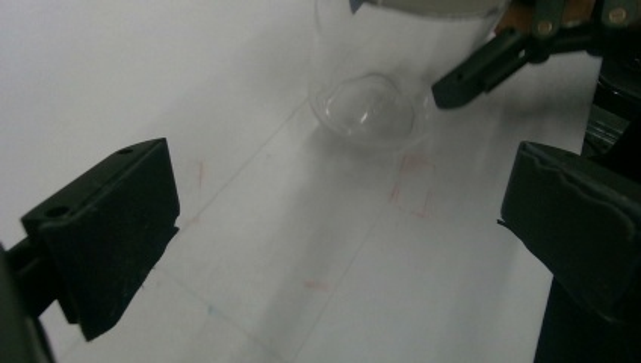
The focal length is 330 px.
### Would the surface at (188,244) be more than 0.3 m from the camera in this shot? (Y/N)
N

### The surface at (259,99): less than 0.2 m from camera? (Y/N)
N

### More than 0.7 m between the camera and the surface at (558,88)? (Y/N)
N

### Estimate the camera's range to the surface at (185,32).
Close to 0.282 m.

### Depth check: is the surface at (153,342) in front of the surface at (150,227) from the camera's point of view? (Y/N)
N

